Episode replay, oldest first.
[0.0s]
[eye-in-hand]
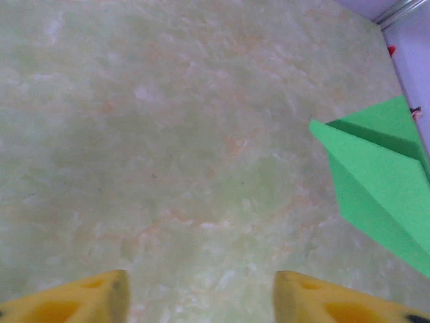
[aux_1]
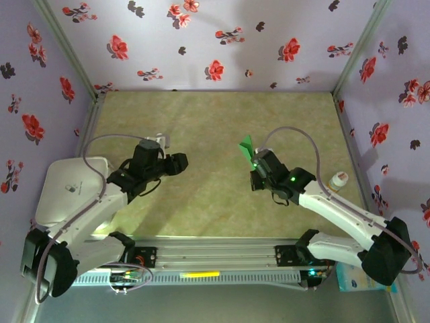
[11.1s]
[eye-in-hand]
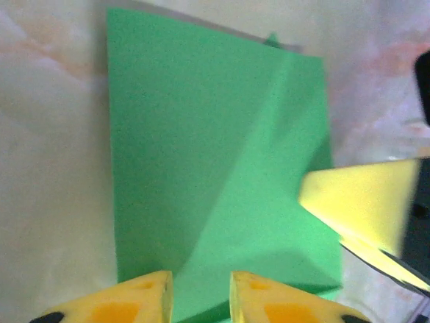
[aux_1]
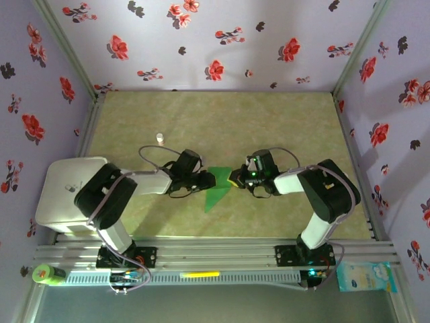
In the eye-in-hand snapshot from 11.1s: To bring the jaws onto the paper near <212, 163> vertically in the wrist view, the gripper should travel 3 cm up.
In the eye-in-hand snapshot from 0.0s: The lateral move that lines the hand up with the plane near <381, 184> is 17 cm right.
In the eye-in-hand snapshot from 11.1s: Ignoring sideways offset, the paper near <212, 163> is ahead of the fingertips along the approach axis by 2 cm.
